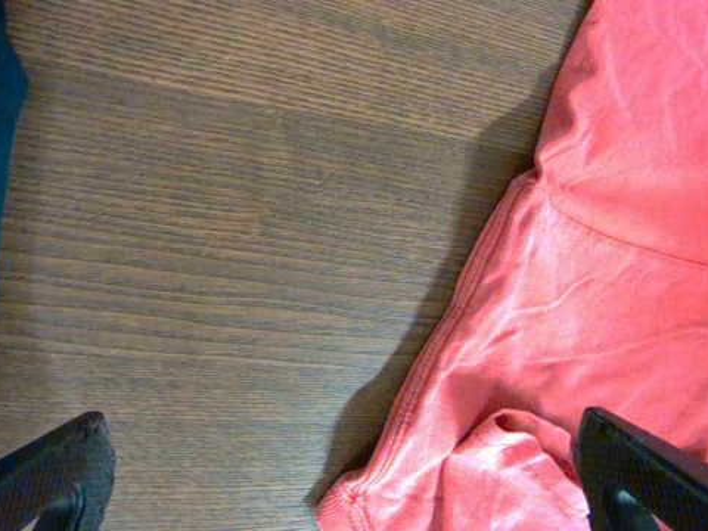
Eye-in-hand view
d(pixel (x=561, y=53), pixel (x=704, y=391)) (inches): 7.9
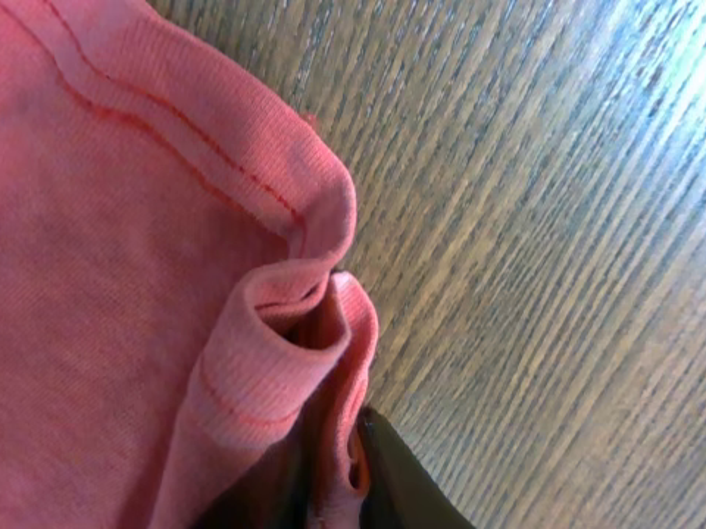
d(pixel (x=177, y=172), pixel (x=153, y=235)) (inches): 0.5
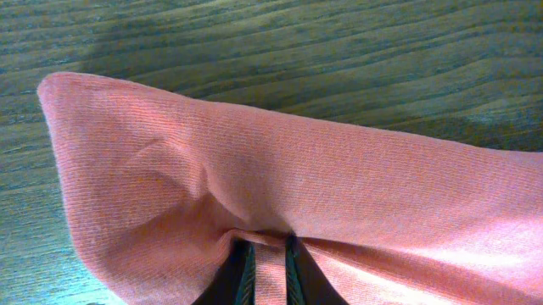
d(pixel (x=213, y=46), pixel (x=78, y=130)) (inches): 1.8
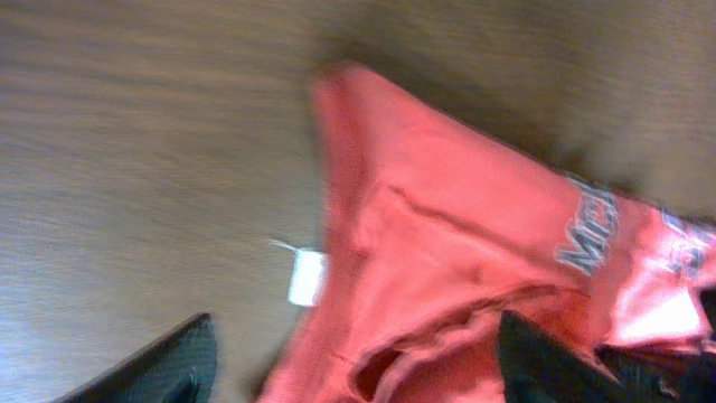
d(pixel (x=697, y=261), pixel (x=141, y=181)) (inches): 16.7
